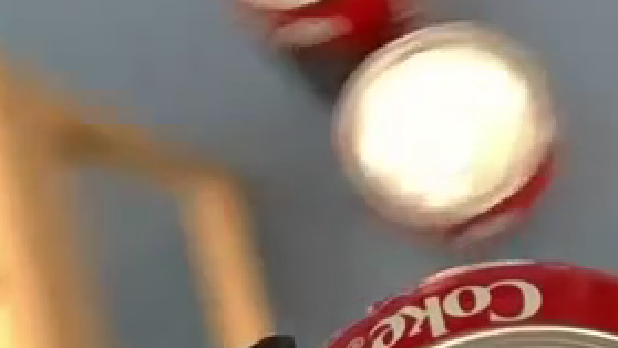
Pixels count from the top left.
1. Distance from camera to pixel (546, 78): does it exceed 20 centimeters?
yes
